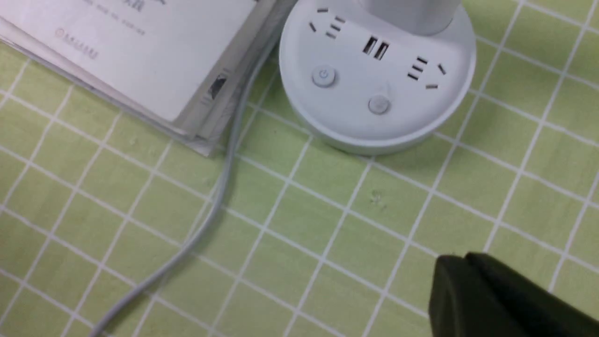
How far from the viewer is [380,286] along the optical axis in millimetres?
295

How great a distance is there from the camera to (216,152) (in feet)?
1.050

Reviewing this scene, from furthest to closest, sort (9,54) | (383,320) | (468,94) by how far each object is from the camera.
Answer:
(9,54), (468,94), (383,320)

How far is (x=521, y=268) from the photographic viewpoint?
0.290 m

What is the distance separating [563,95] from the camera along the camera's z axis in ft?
1.010

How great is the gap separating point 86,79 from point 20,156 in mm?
90

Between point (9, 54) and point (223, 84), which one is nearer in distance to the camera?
point (223, 84)

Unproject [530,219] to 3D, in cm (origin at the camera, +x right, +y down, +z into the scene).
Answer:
(15.4, 3.0, 29.5)

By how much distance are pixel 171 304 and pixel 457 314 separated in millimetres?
261

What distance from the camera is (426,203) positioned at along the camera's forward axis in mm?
302

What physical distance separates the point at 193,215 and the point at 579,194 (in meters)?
0.273

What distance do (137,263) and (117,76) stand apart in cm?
13.3

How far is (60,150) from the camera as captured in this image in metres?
0.330

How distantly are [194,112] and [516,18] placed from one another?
24.8 cm

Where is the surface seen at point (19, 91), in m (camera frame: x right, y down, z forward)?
(-0.232, -0.068, 0.342)

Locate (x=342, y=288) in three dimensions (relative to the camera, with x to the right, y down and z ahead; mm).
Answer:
(24, 78, 297)

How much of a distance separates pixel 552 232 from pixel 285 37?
0.229 meters

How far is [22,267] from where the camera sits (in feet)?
1.038

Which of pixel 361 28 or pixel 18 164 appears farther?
pixel 18 164

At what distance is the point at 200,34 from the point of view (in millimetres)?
294

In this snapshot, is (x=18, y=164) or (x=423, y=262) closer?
(x=423, y=262)

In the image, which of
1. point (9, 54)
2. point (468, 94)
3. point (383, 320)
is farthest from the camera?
point (9, 54)

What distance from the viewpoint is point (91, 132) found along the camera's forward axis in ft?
1.083
